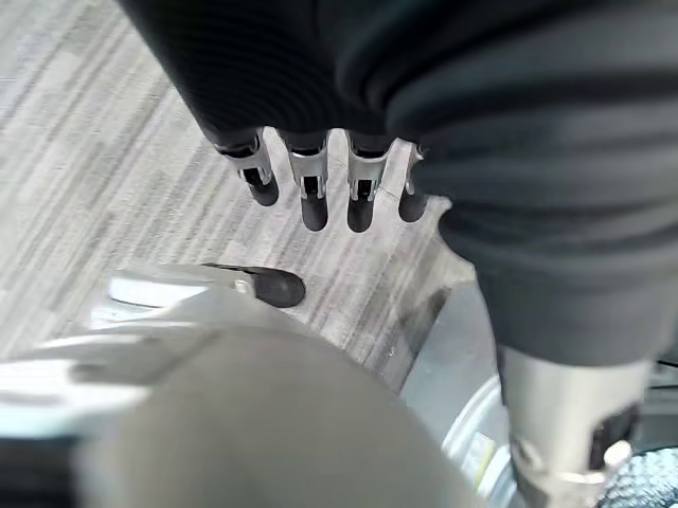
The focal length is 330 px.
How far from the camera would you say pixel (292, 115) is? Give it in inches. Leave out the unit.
4
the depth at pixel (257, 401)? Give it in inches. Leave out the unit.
4
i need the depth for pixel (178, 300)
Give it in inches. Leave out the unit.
9
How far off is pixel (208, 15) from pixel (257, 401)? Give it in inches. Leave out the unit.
4
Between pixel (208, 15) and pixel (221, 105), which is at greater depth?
pixel (221, 105)
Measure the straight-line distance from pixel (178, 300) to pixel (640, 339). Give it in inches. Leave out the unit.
10
